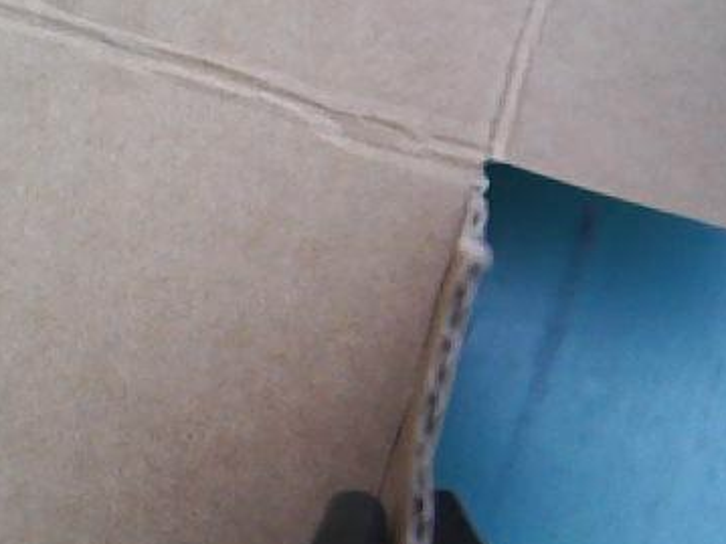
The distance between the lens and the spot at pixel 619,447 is 232 mm.
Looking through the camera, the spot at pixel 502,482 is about 233 mm away.
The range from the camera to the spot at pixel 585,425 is 233 mm.
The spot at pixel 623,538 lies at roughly 230 mm from the camera.
